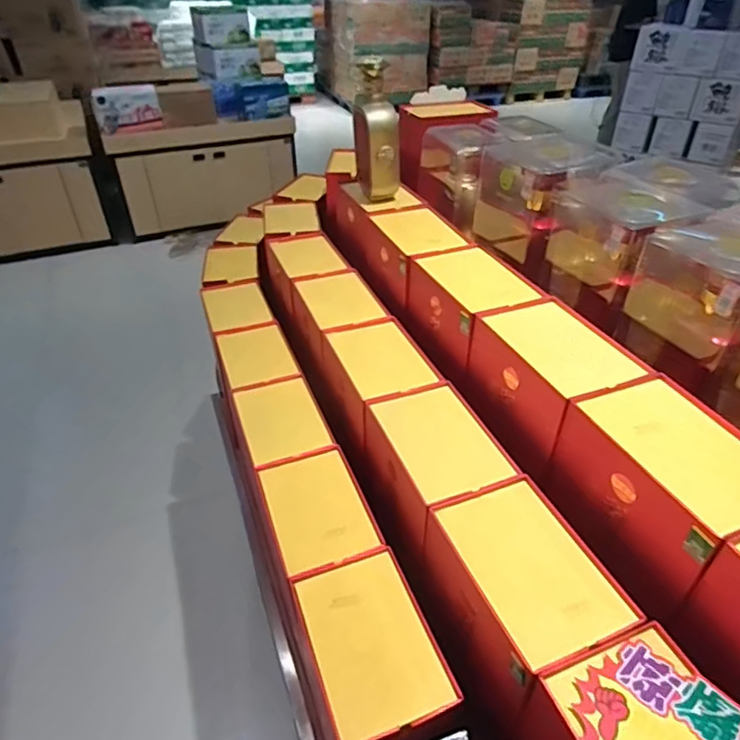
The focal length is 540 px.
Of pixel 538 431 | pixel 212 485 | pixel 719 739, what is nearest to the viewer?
pixel 719 739

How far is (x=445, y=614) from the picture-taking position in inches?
21.66

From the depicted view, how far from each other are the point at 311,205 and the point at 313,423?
0.585 meters

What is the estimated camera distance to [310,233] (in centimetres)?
114.1

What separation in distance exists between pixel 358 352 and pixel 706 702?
59.7cm

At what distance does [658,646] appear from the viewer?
0.443m

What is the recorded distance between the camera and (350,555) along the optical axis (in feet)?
2.071

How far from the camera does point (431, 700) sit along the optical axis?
505 mm

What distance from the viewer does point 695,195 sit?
2.420ft

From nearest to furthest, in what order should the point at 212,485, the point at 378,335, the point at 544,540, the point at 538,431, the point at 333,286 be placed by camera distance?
the point at 544,540, the point at 538,431, the point at 378,335, the point at 333,286, the point at 212,485

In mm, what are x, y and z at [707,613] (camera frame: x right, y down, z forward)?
(276, 199, 434)

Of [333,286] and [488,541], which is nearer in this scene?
[488,541]

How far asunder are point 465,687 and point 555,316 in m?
0.455

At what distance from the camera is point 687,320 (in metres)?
0.615

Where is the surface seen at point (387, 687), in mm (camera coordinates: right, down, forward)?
(17, 309, 520)

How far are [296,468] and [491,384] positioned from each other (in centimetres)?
28.9

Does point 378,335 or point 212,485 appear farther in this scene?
point 212,485

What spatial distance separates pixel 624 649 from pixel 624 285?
41.7cm

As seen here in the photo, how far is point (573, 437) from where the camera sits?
549mm

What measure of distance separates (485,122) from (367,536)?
33.02 inches

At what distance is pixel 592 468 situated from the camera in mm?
532

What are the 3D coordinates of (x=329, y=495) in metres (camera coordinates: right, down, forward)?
(-0.053, 0.163, 0.699)
